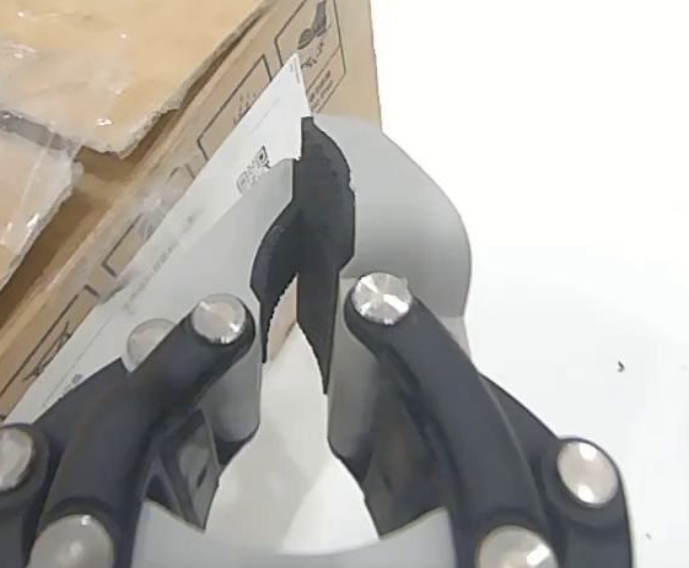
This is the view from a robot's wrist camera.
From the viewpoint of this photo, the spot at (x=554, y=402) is 0.266 metres away.
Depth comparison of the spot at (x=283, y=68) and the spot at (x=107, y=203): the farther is the spot at (x=283, y=68).
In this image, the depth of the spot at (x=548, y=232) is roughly 0.294 metres.
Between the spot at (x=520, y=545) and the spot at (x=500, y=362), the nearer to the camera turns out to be the spot at (x=520, y=545).
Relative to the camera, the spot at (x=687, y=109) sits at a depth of 0.311 metres.
